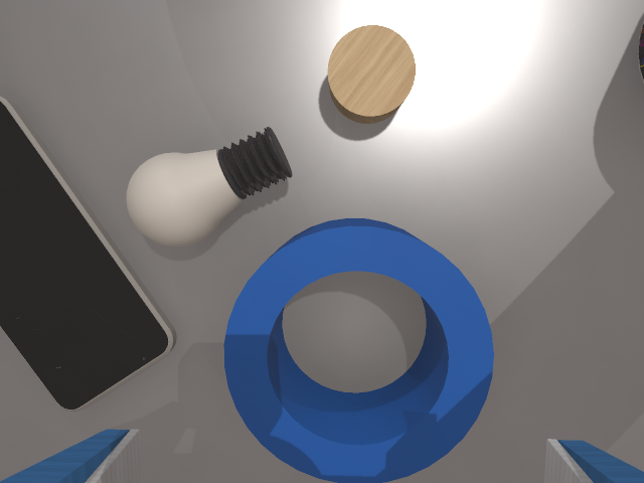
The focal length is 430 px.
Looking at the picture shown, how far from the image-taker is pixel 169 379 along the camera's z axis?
23.8 centimetres

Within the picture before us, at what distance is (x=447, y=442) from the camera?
0.184m

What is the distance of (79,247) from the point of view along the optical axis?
0.730 ft

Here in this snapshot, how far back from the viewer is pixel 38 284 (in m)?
0.226

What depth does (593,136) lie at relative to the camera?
0.213 m

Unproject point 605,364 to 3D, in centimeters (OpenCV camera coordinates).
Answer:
(14.8, 6.4, 22.6)

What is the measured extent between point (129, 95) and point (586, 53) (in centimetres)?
22.5

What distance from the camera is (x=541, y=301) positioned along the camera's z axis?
8.80 inches

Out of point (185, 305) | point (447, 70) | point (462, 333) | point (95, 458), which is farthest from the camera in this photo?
point (185, 305)

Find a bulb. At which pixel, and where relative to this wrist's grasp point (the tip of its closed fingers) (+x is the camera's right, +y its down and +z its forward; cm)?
(201,187), offset (-5.6, -7.6, 8.1)

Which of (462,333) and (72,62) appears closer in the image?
(462,333)

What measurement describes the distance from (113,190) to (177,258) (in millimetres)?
48

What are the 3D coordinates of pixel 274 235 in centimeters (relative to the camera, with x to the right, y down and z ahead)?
(-2.5, -0.3, 22.6)

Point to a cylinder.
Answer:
(370, 73)

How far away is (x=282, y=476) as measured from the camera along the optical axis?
9.52 inches

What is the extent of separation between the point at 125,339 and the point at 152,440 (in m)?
0.062

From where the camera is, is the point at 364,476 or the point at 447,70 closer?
the point at 364,476

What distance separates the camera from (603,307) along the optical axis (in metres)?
0.222
